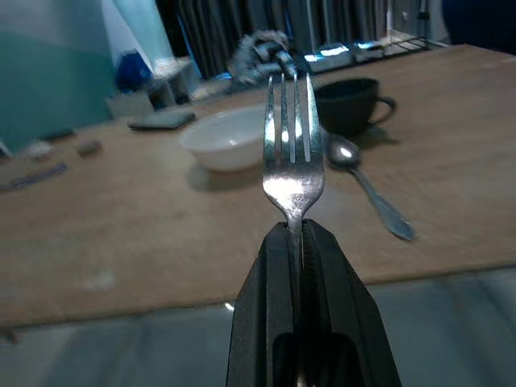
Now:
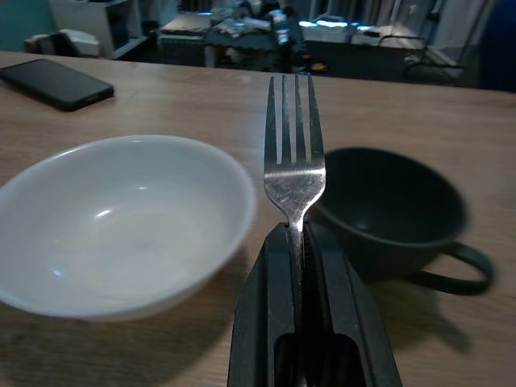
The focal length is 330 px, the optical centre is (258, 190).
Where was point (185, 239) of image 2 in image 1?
hidden
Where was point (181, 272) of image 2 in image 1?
hidden
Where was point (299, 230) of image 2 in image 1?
on the gripper
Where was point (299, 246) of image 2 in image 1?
on the gripper
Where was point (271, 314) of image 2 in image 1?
on the gripper
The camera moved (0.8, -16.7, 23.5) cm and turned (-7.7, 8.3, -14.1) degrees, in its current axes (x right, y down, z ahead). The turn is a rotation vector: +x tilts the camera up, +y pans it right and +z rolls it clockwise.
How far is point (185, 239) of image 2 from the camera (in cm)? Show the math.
Match in image 1: hidden, so can't triangulate
Depth ≈ 21.5 cm
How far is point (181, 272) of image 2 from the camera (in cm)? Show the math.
Match in image 1: hidden, so can't triangulate
Depth ≈ 19.8 cm
